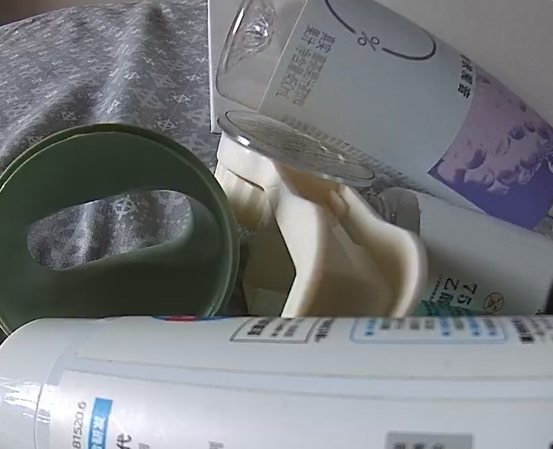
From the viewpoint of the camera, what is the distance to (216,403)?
0.176 feet

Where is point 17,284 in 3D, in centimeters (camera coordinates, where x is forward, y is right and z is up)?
(10.3, -7.5, -1.5)

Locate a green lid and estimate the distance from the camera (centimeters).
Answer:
(108, 238), 15.0 centimeters

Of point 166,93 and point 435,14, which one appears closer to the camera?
point 435,14

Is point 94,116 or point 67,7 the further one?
point 67,7

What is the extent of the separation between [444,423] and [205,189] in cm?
8.4

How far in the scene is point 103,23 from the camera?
37.3cm

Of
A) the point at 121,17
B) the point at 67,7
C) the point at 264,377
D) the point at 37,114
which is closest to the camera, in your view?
the point at 264,377

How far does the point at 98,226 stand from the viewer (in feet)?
0.50

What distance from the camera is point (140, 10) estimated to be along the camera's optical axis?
0.41 metres

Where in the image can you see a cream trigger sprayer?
(336, 245)

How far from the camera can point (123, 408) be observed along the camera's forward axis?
0.06 meters

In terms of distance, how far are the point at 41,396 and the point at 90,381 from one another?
0.01m

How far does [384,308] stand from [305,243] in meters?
0.02

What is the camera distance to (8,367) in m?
0.07

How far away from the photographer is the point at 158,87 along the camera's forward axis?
24.9 cm

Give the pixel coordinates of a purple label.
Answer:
(404, 90)

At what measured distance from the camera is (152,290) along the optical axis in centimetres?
12.6

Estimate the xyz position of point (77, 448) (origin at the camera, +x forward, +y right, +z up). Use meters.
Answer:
(0.056, -0.033, -0.037)

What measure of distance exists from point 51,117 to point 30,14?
1.06m
